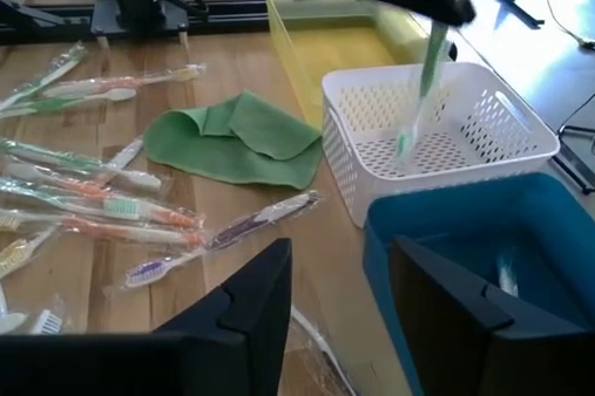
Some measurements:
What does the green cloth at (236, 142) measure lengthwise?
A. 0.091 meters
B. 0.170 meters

B

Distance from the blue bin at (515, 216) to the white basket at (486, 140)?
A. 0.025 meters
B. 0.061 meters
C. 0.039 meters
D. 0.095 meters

D

